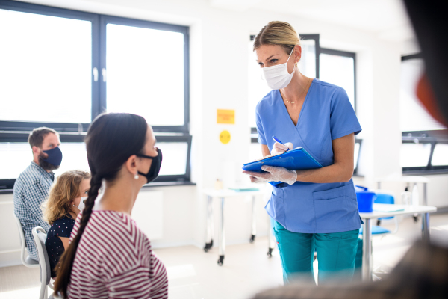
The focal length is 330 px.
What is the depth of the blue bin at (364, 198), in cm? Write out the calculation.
Opposite edges: (364, 186), (368, 212)
True span ~ 20.5 cm
Span in the image = sqrt((368 - 364)**2 + (212 - 186)**2) = 26 px
Depth = focal length * true span / span in the image = 330 * 20.5 / 26 = 260.2 cm
